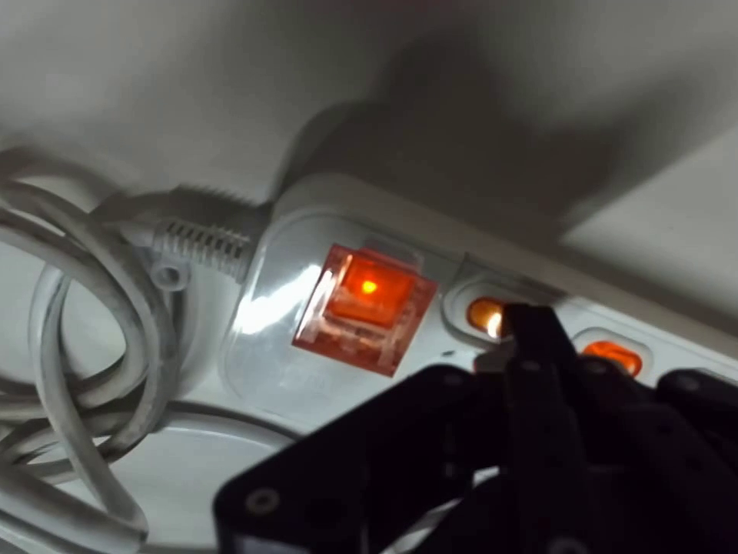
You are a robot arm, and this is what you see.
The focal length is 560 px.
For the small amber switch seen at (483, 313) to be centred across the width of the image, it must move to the left.
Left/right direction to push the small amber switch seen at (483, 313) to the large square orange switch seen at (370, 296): left.
